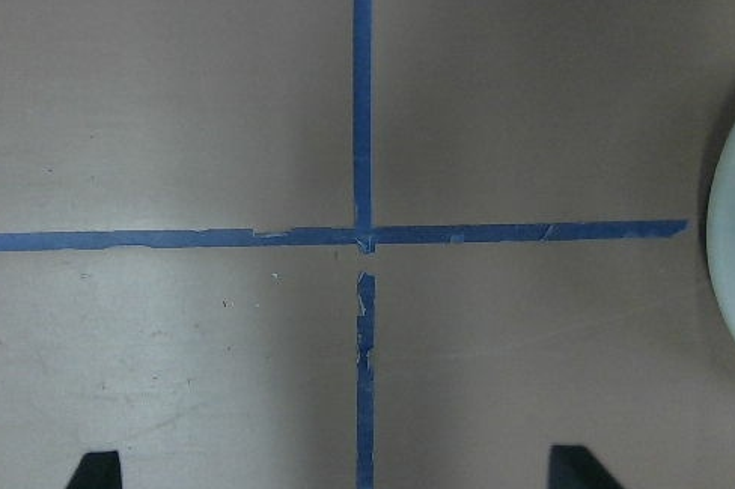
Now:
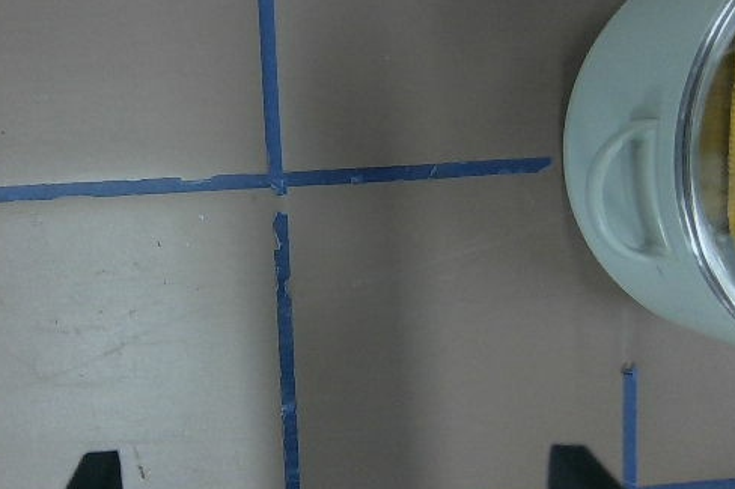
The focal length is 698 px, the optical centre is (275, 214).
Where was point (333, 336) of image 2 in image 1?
[420, 416]
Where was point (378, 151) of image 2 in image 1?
[485, 206]
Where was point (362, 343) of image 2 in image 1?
[452, 425]
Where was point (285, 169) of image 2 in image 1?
[374, 223]
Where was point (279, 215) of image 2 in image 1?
[365, 277]
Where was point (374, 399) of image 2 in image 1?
[462, 488]
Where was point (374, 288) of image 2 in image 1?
[470, 363]
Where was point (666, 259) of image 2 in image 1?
out of view
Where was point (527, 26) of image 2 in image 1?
[671, 65]
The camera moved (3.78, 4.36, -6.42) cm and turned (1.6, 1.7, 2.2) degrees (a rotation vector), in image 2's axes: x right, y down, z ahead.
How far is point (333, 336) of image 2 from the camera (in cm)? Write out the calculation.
In image 1: (420, 416)
Lens distortion: small
With the camera's turn undone = (420, 416) rotated by (-1.6, -1.7, -2.2) degrees = (408, 431)
Disparity in y = 431 - 336 = 95 px
Pixels from centre = 431 - 214 = 217 px
Depth = (focal length * move down - pixels from centre * move ahead) / disparity = (698 * 4.36 - 217 * (-6.42)) / 95 = (3043.28 - (-1393.14)) / 95 = 4436.42 / 95 = 46.7 cm
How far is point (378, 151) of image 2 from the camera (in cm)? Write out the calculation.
In image 1: (485, 206)
Lens distortion: small
With the camera's turn undone = (485, 206) rotated by (-1.6, -1.7, -2.2) degrees = (463, 218)
Disparity in x = 463 - 378 = 85 px
Pixels from centre = 463 - 275 = 188 px
Depth = (focal length * move right - pixels from centre * move ahead) / disparity = (698 * 3.78 - 188 * (-6.42)) / 85 = (2638.44 - (-1206.96)) / 85 = 3845.4 / 85 = 45.2 cm
